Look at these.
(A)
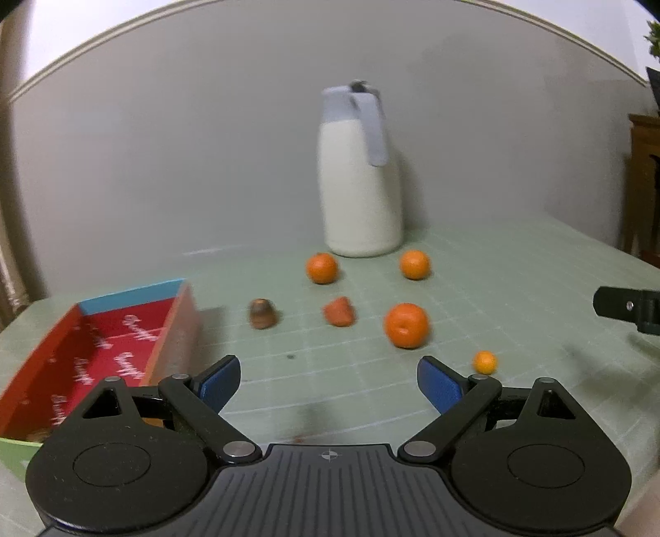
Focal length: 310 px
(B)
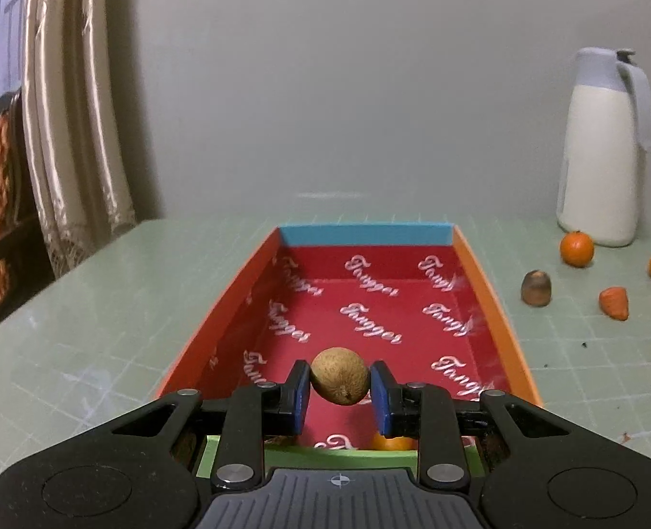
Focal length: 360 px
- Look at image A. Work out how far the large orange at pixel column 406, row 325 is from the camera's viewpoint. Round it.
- 25 cm
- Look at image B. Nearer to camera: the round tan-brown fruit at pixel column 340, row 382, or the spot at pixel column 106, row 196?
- the round tan-brown fruit at pixel column 340, row 382
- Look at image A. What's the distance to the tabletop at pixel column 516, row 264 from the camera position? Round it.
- 39 cm
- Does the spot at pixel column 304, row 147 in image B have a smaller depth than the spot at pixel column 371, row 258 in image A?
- no
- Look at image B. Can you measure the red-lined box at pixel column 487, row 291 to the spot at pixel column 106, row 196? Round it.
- 68 cm
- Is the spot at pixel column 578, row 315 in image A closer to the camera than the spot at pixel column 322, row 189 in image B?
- yes
